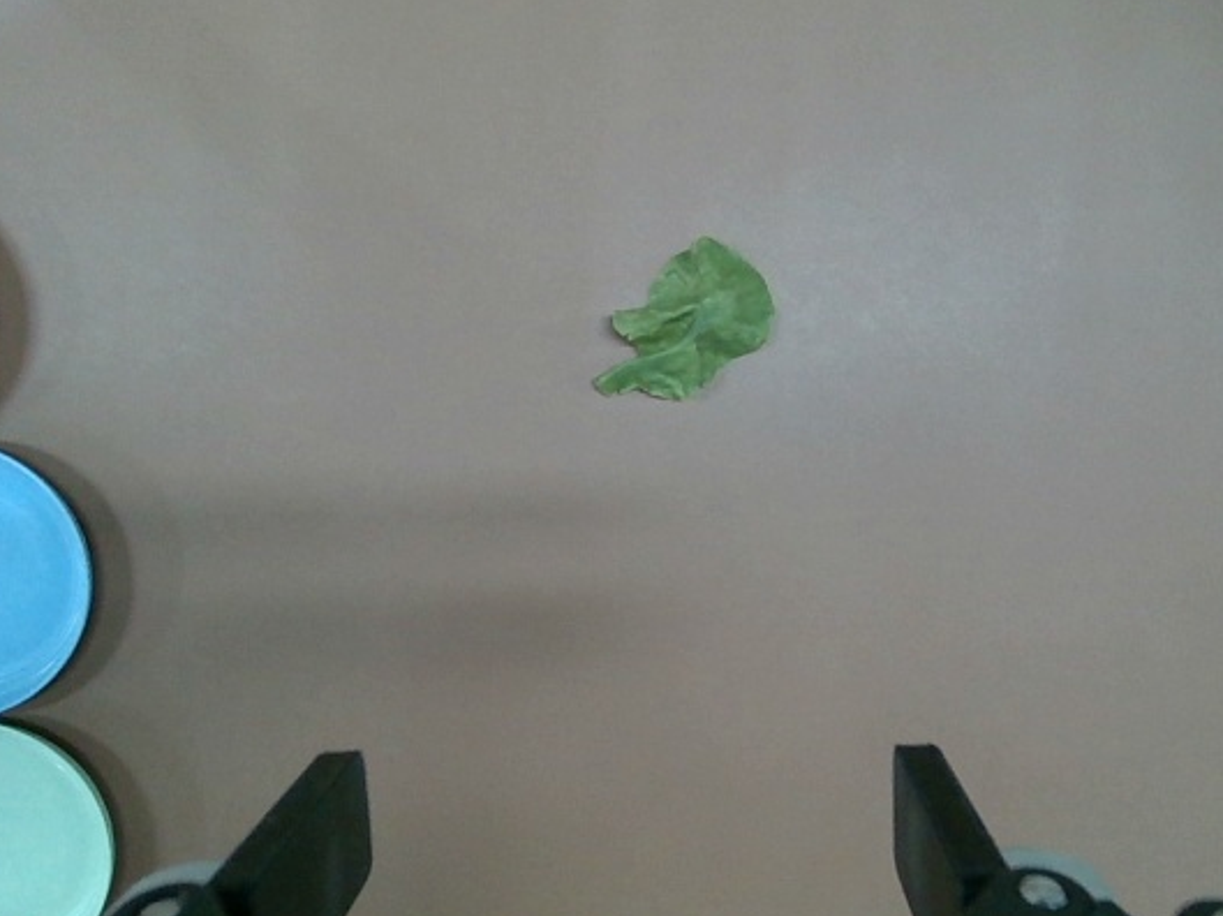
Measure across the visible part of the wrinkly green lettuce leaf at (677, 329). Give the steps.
Real span ~ 13.7 cm
Opposite edges: (597, 386), (756, 274)
Span in the image = sqrt((756 - 597)**2 + (386 - 274)**2) = 194 px
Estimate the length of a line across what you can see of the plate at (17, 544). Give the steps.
Real span ~ 16.9 cm
Opposite edges: (19, 463), (19, 702)
Span in the image = 702 - 463 = 239 px
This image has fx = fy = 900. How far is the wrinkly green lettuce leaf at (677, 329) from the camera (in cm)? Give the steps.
Distance from the camera = focal length * real span / span in the image = 900 * 13.7 / 194 = 63.6 cm
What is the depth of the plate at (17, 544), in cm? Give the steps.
Distance from the camera = focal length * real span / span in the image = 900 * 16.9 / 239 = 63.6 cm
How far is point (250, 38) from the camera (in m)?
0.621
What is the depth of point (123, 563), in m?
0.645
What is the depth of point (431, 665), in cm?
65.0
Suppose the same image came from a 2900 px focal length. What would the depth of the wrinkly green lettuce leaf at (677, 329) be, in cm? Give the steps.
Distance from the camera = focal length * real span / span in the image = 2900 * 13.7 / 194 = 204.8 cm
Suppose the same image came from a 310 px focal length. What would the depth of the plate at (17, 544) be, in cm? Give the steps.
Distance from the camera = focal length * real span / span in the image = 310 * 16.9 / 239 = 21.9 cm
